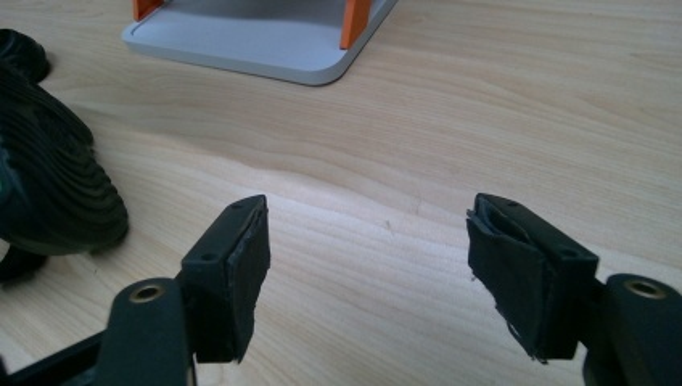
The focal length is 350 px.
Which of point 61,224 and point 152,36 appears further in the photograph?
point 152,36

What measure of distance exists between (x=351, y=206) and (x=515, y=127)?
115 millimetres

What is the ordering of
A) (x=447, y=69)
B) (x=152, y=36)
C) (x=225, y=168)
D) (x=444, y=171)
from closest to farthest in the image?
(x=444, y=171) → (x=225, y=168) → (x=447, y=69) → (x=152, y=36)

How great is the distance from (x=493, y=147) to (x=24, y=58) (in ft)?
1.333

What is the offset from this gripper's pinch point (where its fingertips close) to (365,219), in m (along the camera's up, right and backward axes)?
(-0.008, 0.005, -0.083)

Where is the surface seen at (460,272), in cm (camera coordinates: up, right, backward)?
(-3.9, 5.9, -17.0)

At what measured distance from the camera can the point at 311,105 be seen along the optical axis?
0.842 feet

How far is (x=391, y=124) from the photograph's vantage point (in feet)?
0.767

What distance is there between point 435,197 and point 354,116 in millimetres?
85

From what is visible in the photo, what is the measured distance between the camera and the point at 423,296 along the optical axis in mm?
166

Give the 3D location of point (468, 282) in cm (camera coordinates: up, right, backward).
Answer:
(-4.3, 6.1, -16.7)

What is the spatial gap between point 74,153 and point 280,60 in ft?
0.503

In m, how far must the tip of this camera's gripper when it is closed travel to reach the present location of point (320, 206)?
0.094

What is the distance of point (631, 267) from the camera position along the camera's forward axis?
0.160 metres

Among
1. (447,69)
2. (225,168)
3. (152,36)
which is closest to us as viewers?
(225,168)

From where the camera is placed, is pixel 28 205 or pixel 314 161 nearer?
pixel 28 205

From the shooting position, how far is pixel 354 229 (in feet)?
0.631

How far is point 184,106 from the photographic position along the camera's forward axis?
10.94 inches

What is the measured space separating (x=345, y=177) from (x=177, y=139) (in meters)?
0.133

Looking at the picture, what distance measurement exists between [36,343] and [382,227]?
0.190 m

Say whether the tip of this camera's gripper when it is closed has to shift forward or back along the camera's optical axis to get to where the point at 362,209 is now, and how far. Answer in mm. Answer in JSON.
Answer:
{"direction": "forward", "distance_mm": 86}

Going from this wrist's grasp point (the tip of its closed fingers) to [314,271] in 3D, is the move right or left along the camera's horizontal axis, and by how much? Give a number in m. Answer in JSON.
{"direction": "left", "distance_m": 0.022}

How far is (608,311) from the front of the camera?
0.204ft

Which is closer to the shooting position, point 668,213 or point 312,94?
point 668,213

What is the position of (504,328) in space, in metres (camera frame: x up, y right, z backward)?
(-0.060, 0.072, -0.153)

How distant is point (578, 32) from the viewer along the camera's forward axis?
262 mm

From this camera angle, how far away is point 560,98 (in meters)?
0.226
